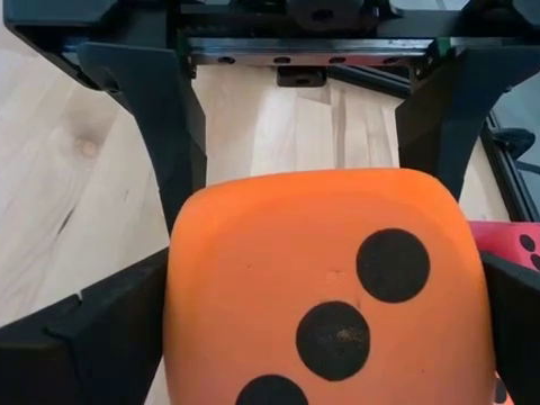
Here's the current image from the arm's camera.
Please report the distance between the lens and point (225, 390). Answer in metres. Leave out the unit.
0.082

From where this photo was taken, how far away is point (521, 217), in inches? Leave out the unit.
17.4

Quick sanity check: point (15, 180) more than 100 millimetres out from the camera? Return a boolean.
True

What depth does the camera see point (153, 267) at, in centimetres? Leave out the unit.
9.0

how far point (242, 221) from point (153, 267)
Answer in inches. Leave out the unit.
1.0

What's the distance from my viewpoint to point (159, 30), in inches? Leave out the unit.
4.5

